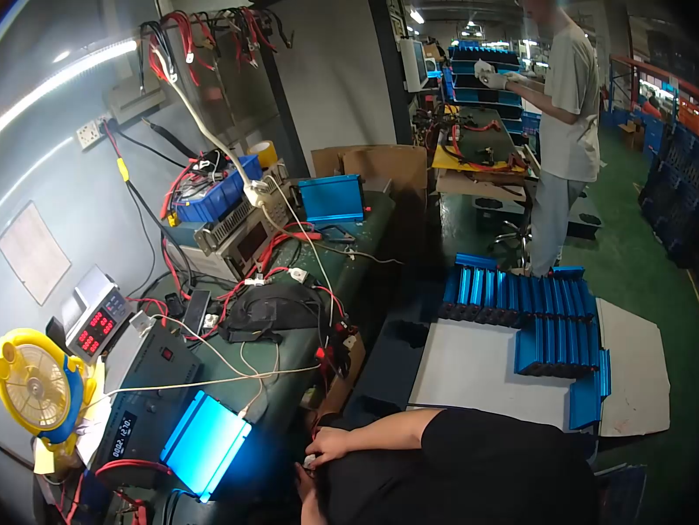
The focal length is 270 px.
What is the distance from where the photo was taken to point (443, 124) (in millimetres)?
1373

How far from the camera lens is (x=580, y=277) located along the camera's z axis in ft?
3.45

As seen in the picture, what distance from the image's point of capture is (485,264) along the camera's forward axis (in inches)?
48.63

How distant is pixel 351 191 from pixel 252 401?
0.71m

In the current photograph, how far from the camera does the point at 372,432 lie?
47.2 centimetres

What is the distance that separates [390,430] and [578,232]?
230.9 cm

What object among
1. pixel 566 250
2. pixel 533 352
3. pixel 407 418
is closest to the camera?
pixel 407 418

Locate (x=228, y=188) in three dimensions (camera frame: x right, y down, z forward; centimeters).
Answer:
(-36.4, -22.5, 73.2)

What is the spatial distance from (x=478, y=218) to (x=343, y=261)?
58.79 inches

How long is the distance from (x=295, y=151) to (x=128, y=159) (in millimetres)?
1056

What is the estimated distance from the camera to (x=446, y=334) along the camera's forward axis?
1.20 metres

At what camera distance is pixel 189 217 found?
2.327 ft

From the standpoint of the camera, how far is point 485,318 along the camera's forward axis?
3.715 feet

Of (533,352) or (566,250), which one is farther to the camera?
(566,250)

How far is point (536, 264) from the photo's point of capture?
124.9 centimetres

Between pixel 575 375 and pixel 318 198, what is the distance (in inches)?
54.40

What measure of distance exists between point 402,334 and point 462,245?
860 mm

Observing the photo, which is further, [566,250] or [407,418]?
[566,250]

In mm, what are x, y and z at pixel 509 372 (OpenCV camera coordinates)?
(708, 482, 958)

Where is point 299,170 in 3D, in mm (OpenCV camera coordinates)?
(-330, -605, 1678)

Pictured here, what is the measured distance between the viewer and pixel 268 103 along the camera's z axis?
139.0cm

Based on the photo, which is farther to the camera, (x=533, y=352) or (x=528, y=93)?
(x=533, y=352)

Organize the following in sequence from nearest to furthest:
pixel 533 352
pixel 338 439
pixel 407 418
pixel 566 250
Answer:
1. pixel 407 418
2. pixel 338 439
3. pixel 533 352
4. pixel 566 250
